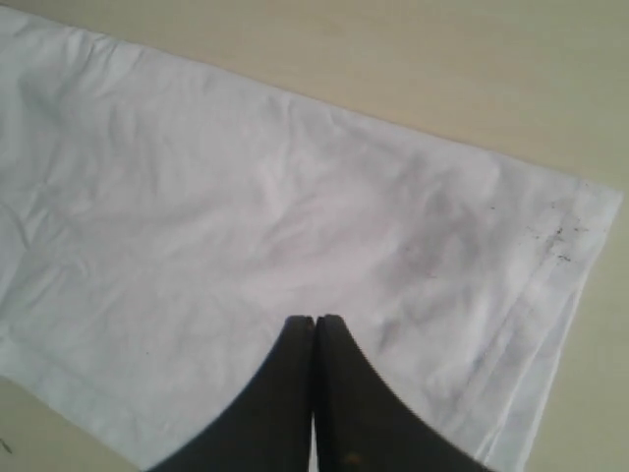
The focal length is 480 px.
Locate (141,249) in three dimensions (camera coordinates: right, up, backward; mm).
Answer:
(-108, -20, -305)

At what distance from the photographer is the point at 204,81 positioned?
309 mm

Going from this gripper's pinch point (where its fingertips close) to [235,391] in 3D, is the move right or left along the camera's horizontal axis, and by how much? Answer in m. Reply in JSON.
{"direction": "left", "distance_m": 0.044}

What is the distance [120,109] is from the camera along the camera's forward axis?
0.322 m

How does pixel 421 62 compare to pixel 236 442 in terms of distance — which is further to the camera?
pixel 421 62

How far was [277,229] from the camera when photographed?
0.285 metres

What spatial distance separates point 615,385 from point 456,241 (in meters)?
0.100

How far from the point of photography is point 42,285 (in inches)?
12.52

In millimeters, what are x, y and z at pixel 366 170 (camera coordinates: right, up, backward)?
(30, 27, -277)

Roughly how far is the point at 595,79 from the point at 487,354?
15.4 centimetres

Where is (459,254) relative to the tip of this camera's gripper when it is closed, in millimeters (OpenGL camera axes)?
(78, 12, -138)

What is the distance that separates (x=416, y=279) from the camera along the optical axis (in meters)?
0.262

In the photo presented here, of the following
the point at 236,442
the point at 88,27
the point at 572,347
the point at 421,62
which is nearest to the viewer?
the point at 236,442

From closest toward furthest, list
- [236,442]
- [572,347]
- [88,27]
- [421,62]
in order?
[236,442], [572,347], [421,62], [88,27]

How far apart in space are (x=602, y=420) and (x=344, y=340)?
0.200 metres

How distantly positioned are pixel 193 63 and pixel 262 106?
0.059 meters

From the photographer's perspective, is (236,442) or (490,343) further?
(490,343)

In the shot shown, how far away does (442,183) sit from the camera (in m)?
0.266

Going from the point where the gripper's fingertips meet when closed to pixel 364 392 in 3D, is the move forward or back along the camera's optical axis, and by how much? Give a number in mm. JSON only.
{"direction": "back", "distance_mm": 38}

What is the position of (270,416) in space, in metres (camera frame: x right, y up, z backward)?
(-0.006, -0.030, -0.074)

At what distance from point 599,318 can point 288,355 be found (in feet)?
0.675

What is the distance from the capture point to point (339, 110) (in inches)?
11.26

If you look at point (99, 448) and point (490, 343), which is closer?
point (490, 343)

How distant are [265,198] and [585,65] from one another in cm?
18.8

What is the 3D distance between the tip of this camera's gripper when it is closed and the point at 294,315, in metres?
0.158

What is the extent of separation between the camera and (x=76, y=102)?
332mm

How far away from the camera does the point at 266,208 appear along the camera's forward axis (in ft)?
0.944
